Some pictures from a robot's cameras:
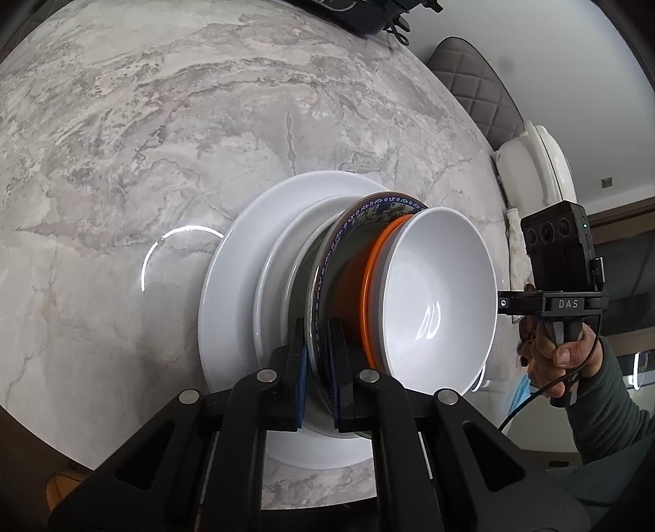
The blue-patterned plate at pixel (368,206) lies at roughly 0.13 metres from the camera.
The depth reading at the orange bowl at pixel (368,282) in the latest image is 0.11 metres.
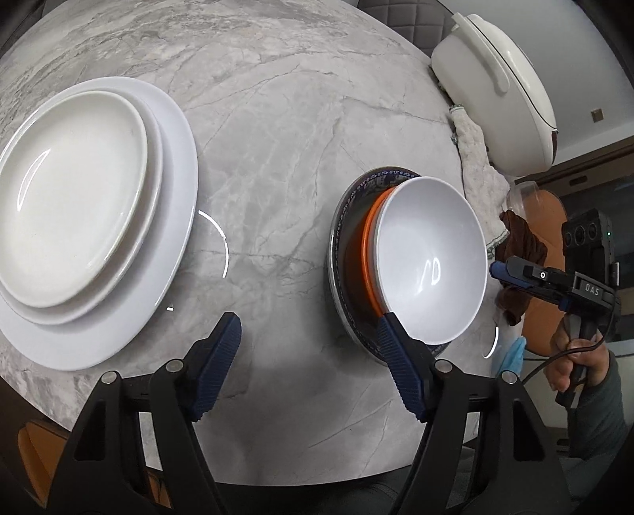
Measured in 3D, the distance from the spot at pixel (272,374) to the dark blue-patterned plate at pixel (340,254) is 0.10 metres.
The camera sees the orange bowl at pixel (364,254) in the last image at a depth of 0.13 metres.
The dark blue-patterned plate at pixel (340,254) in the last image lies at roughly 0.14 metres from the camera.
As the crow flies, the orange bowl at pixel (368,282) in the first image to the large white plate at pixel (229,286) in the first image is 0.07 metres.
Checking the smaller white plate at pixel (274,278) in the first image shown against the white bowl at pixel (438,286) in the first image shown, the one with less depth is the smaller white plate.
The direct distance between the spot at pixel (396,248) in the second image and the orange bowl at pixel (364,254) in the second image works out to 0.05 metres.
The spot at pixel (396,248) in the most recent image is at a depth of 0.17 metres.
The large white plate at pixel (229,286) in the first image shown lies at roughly 0.13 metres from the camera.
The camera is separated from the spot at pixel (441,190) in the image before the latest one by 0.31 metres.
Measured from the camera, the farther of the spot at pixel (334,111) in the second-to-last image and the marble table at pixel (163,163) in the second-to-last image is the spot at pixel (334,111) in the second-to-last image.
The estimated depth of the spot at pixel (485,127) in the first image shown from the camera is 0.68 metres.
